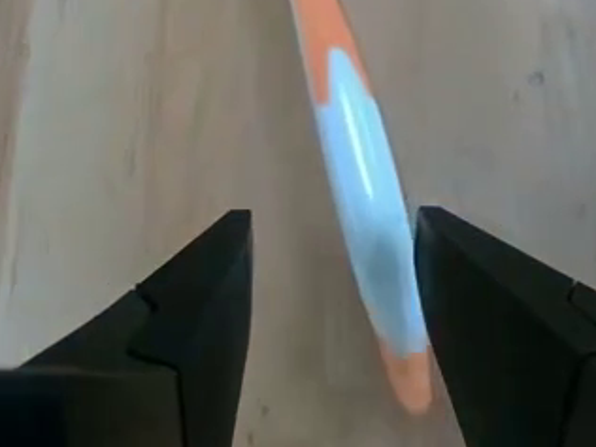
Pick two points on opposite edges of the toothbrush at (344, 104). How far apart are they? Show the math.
Real size ≈ 1.2 cm
Endpoints: (315, 112), (371, 98)
Apparent size = √((371 - 315)² + (112 - 98)²) = 58 px
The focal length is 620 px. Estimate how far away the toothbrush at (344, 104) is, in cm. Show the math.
Distance from the camera = focal length × real size / apparent size = 620 × 1.2 / 58 = 12.8 cm
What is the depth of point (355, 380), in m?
0.120
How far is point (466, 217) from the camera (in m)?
0.117
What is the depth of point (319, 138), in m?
0.132
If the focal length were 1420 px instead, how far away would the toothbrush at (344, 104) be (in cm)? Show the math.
Distance from the camera = focal length × real size / apparent size = 1420 × 1.2 / 58 = 29.4 cm
